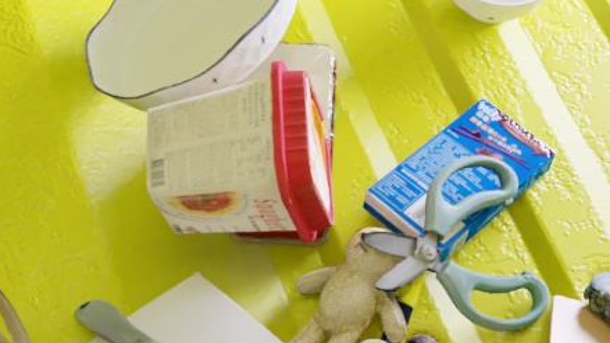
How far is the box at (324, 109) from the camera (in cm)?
106.1
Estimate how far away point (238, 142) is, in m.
0.900
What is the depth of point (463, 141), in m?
1.060
